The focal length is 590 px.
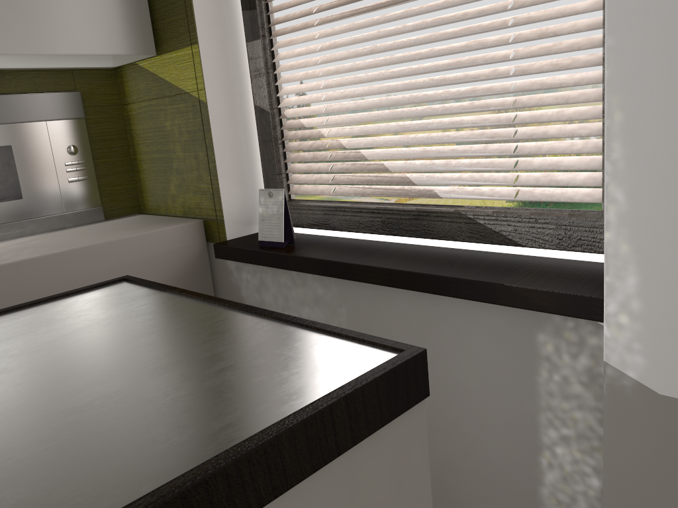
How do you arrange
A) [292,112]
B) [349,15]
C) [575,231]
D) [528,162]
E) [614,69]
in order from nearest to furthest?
[614,69]
[575,231]
[528,162]
[349,15]
[292,112]

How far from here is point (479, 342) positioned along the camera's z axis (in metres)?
1.32

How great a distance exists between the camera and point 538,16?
126cm

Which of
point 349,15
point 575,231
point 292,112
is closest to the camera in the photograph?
point 575,231

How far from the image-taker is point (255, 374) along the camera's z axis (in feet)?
1.95

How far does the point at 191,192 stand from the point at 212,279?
31cm

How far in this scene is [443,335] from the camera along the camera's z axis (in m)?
1.39

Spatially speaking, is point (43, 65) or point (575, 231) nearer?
point (575, 231)

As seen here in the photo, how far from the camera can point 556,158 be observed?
4.31 ft

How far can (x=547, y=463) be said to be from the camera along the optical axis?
1.27m

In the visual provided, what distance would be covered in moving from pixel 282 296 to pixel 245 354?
1150mm

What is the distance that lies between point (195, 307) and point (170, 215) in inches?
54.7

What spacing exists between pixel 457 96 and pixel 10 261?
4.07 ft

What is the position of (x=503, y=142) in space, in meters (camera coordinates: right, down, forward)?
(2.91, -1.98, 10.40)

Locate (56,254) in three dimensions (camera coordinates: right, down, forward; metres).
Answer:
(-0.79, 0.00, 1.64)

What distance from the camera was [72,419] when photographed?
53 centimetres

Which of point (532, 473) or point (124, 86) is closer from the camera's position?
point (532, 473)

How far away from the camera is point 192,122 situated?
191 centimetres

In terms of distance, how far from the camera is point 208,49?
71.6 inches

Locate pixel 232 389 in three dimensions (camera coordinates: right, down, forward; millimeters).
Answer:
(-103, 130, 563)

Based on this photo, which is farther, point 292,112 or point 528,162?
point 292,112

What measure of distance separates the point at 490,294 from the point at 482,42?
60 cm

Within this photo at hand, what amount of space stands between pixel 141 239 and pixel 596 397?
1342 millimetres
